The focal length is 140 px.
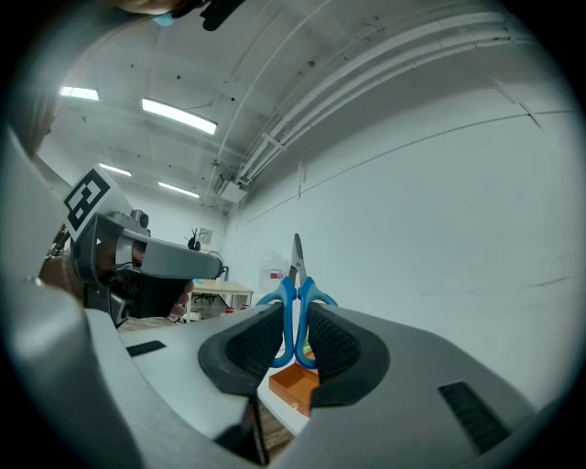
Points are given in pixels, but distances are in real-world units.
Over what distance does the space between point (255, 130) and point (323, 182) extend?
196.5 centimetres

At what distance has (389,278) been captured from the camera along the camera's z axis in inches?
31.48

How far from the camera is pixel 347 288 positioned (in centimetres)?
101.4

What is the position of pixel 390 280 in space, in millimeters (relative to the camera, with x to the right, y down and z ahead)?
(634, 305, 791)

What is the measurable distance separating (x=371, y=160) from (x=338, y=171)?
0.37 m

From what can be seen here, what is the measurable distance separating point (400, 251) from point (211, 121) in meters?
2.50

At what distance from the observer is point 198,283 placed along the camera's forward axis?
1804mm

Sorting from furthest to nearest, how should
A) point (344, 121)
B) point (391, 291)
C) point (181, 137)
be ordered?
point (181, 137) > point (344, 121) > point (391, 291)

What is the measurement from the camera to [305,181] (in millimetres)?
1801

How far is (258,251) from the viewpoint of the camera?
2.33m

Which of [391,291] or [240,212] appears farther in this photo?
[240,212]

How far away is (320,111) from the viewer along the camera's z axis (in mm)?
1220

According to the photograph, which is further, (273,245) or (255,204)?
(255,204)

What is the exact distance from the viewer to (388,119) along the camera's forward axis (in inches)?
39.74

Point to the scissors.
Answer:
(297,292)

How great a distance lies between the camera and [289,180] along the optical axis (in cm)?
213.1

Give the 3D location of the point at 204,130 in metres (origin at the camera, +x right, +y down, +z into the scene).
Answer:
(-1.264, -1.460, 1.459)

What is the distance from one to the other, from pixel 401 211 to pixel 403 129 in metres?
0.83
